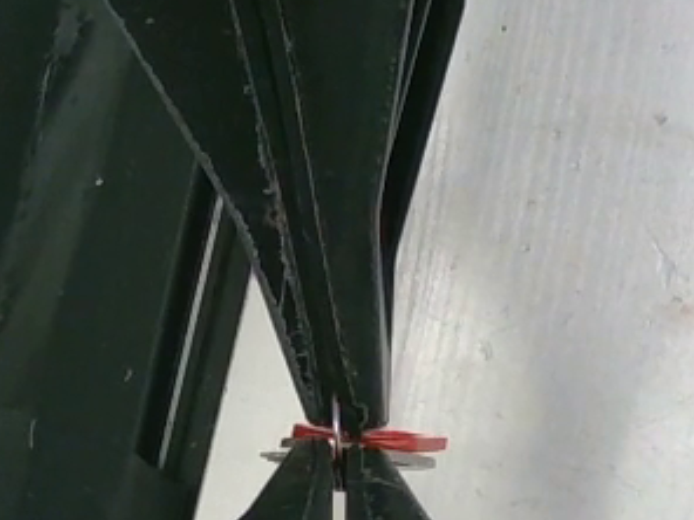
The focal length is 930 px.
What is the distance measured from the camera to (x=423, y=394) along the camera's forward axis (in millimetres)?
262

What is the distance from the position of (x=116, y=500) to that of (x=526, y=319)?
5.54 inches

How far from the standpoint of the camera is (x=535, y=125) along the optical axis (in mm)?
264

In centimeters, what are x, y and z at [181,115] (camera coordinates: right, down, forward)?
(-2.0, -1.7, 11.4)

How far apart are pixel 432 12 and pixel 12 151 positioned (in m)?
0.205

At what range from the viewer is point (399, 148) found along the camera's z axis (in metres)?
0.155

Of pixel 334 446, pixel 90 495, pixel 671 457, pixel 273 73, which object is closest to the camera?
pixel 273 73

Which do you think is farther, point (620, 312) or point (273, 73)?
point (620, 312)

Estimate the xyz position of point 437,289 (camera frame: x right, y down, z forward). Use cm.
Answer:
(2.6, 0.9, 26.5)

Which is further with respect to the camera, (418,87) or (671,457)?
(671,457)

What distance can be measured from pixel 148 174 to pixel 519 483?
0.151 meters

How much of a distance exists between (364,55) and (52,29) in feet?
0.776

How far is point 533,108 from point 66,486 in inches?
7.33

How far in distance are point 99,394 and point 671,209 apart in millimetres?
182

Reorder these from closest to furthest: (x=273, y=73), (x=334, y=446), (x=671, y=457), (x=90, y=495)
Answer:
(x=273, y=73), (x=334, y=446), (x=671, y=457), (x=90, y=495)

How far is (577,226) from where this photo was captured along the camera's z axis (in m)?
0.256

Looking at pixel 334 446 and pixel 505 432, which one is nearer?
pixel 334 446

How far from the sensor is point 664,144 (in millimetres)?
252

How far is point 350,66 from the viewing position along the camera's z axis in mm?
111

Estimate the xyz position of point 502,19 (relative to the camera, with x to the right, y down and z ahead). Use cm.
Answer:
(4.5, -6.8, 27.1)

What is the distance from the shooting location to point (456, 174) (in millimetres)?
269

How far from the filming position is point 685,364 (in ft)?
0.791

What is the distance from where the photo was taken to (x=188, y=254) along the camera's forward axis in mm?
294
